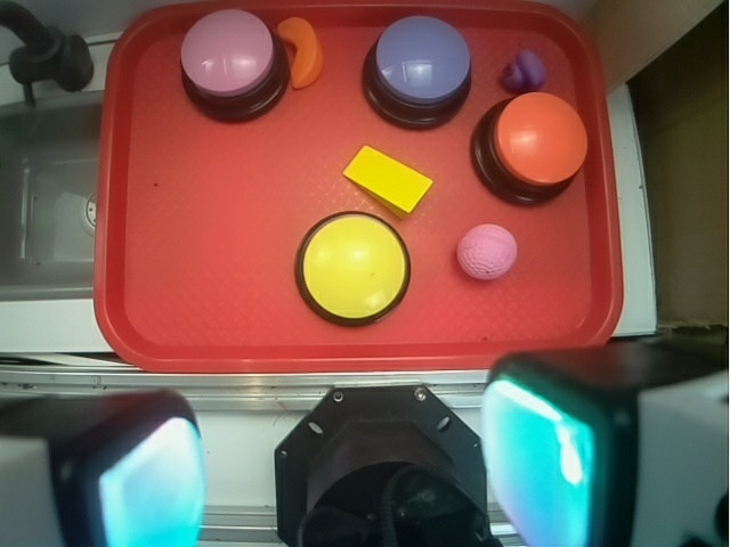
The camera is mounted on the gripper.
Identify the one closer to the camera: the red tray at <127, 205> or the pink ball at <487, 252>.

the pink ball

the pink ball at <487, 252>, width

roughly 4.0cm

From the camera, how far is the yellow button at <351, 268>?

roughly 25.6cm

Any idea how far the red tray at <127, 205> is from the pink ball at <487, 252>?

roughly 27.9cm

